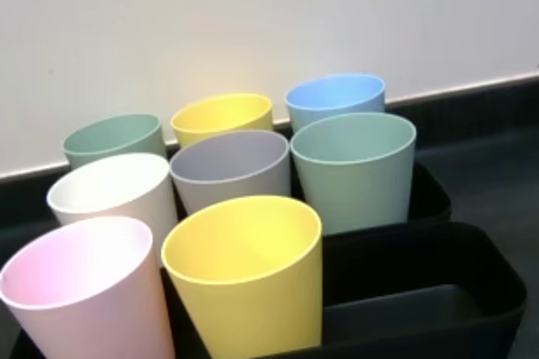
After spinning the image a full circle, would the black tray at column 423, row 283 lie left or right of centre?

right

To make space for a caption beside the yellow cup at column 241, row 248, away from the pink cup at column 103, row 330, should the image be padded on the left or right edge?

right

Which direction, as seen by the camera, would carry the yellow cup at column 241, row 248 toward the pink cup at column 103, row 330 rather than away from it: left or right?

left

